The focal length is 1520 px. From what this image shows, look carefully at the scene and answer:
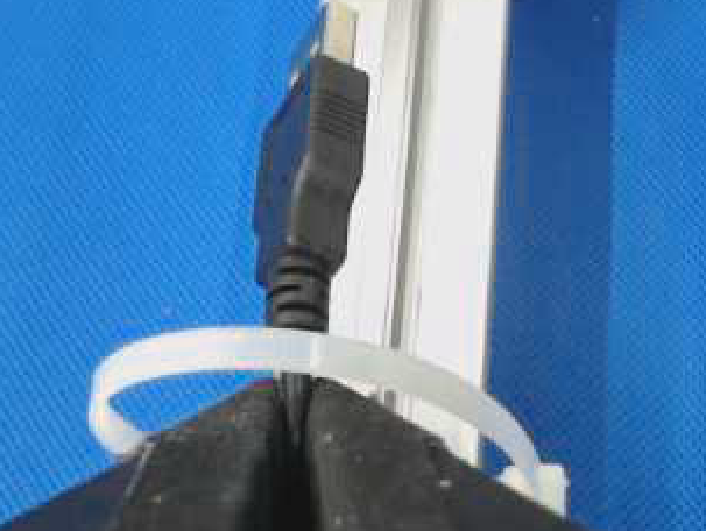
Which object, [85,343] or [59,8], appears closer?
[85,343]

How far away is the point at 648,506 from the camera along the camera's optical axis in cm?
22.9

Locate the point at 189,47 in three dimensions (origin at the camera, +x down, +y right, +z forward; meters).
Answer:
(-0.038, -0.029, 0.268)

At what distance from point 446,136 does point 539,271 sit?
0.032 m

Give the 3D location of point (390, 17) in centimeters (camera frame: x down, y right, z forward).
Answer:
(-3.9, 0.6, 24.3)

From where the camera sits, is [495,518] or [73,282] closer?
[495,518]

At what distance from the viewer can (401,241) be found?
225 mm

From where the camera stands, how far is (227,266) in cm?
24.6

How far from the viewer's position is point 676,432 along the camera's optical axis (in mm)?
236

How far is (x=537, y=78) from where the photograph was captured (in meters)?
0.269

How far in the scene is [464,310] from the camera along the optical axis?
214mm

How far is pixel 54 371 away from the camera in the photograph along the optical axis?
0.769 ft

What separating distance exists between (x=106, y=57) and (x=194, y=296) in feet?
0.165

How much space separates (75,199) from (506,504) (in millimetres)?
159

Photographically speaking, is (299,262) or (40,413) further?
(40,413)

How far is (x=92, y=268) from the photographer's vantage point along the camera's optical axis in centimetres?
24.4

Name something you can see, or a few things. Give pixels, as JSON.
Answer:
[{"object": "wire", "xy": [315, 182]}]
